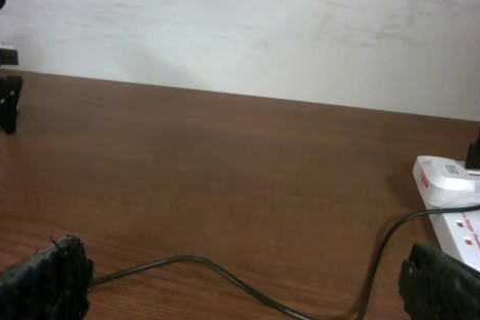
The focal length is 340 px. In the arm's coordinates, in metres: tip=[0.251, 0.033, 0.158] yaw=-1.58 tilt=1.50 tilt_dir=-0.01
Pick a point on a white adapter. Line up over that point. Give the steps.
White adapter: pixel (477, 239)
Spot straight below the gripper: below the image
Error right in the image ≈ 0.211 m
Error up in the image ≈ 0.152 m
Image right, in the arm's axes = (cos(yaw), sin(yaw)) = (cos(-1.58), sin(-1.58)) = (-0.009, -1.000)
Image up, in the arm's axes = (-sin(yaw), cos(yaw)) = (1.000, -0.009)
Move = error right × image right + error up × image up = 0.211 × (-0.009, -1.000) + 0.152 × (1.000, -0.009) = (0.150, -0.212) m
Goal = tip + move = (0.251, 0.033) + (0.150, -0.212) = (0.401, -0.179) m
Distance to move = √(0.150² + (-0.212)²) = 0.260 m
Lined up to begin with (within 0.02 m)? 0.260 ≥ 0.02, so no
